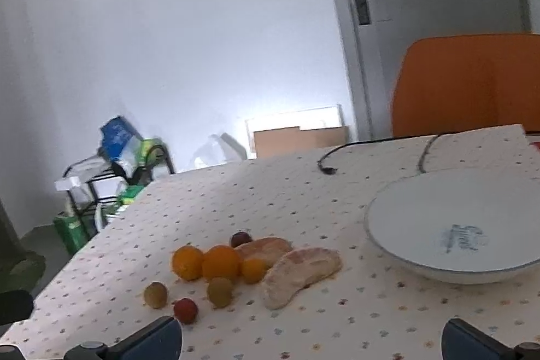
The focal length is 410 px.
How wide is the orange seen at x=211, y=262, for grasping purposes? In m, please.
About 0.041 meters.

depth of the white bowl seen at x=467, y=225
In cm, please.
About 42.2 centimeters.

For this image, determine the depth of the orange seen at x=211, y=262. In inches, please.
About 15.9 inches.

